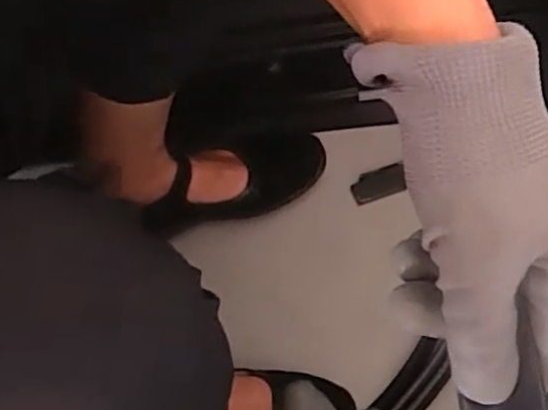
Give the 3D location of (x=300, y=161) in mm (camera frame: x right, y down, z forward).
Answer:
(31, -46, 697)

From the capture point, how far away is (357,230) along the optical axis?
69.1cm

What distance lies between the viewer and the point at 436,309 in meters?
0.239

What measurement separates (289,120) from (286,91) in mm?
34

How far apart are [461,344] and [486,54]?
98mm

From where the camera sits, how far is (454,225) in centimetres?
19.6

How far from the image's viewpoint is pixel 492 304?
8.00 inches

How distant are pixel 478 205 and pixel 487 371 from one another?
0.208ft

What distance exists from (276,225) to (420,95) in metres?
0.518

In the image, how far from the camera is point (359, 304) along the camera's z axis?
0.678 metres

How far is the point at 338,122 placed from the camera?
28.16 inches

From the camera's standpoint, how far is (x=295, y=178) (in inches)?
27.13

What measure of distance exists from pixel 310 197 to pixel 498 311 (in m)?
0.503

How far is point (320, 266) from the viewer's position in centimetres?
69.5

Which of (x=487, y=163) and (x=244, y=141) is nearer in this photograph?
(x=487, y=163)

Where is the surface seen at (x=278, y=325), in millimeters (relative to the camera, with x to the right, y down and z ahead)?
(8, 127, 688)

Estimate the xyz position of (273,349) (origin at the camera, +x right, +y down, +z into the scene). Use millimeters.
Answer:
(2, 150, 680)

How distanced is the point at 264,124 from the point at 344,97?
93 millimetres

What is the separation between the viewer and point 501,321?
206 millimetres

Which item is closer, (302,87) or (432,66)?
(432,66)

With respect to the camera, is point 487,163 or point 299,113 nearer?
point 487,163
